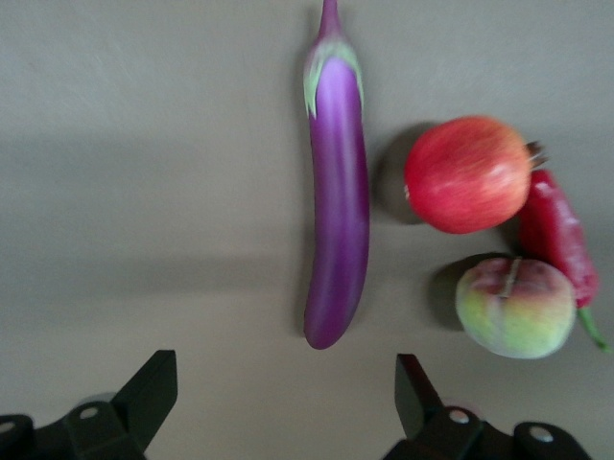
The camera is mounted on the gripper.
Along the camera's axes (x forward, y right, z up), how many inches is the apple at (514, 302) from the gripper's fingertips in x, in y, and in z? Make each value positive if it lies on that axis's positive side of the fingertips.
(4.0, 6.2, 0.5)
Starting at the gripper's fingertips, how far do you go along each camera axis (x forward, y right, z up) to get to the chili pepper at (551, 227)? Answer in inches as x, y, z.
(4.1, 7.3, 2.6)
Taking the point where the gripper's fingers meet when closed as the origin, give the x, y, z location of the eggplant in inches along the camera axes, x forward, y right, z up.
(2.6, 0.9, 6.3)
